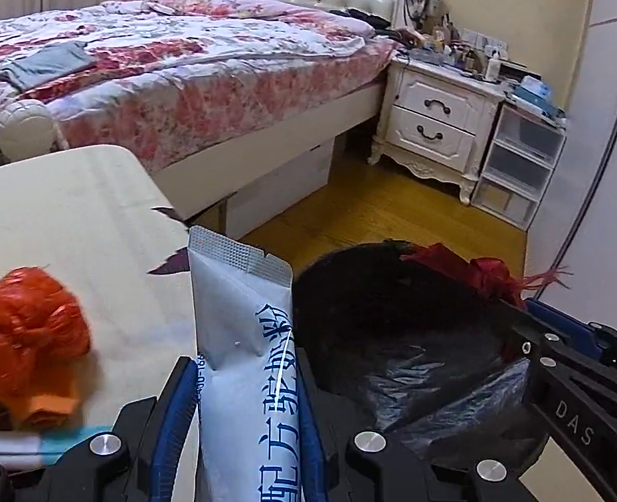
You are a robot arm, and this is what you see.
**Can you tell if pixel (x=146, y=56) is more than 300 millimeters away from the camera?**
Yes.

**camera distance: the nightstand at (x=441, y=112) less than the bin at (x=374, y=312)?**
No.

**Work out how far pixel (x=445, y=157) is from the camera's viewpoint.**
1768 millimeters.

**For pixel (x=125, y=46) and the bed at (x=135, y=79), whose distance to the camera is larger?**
Pixel (x=125, y=46).

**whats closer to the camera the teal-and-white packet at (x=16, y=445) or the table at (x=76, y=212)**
The teal-and-white packet.

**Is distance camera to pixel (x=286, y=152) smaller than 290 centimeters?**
Yes.

